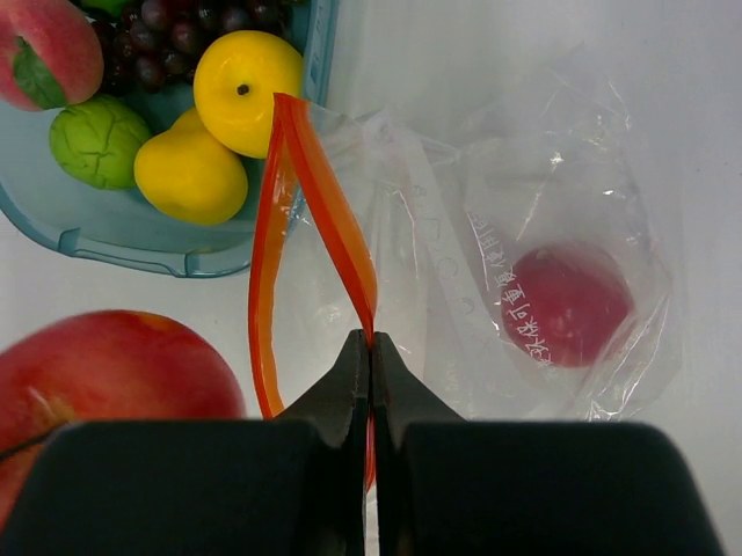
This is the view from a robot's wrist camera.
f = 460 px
To grasp the yellow pear at [189, 174], what opening width is needed? (Unit: centimeters)

7.3

How far apart, point to point, are the yellow pear at [189, 174] and the blue tray at [73, 219]? (Unit: centimeters)

10.2

